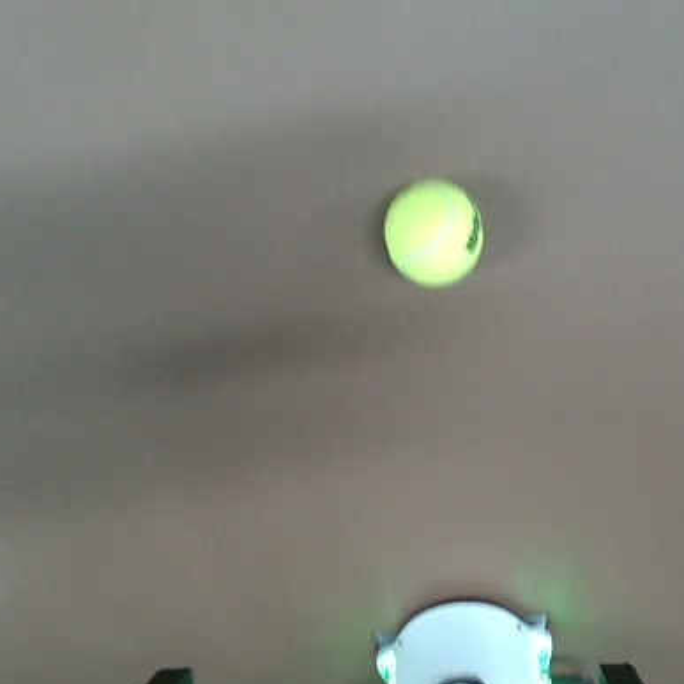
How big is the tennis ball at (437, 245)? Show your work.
Actual size ≈ 6.9 cm
Edges: (420, 183), (449, 285)
Size in pixels = √((449 - 420)² + (285 - 183)²) = 106 px
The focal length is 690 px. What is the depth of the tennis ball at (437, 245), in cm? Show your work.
Distance = focal length · actual size / size in pixels = 690 · 6.9 / 106 = 44.9 cm
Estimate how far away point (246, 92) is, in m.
0.448
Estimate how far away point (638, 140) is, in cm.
46.9
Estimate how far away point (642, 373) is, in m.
0.568
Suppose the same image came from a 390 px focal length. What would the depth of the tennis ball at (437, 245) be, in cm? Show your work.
Distance = focal length · actual size / size in pixels = 390 · 6.9 / 106 = 25.4 cm
